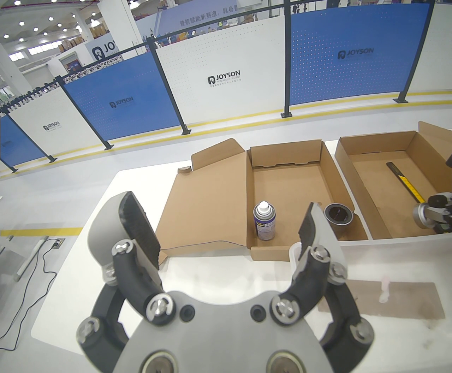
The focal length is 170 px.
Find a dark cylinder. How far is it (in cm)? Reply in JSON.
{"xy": [338, 215], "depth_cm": 33.0}
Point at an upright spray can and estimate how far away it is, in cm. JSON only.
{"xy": [265, 223], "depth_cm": 32.9}
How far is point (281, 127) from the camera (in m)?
2.074
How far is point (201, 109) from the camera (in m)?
2.359
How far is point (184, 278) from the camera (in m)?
0.378
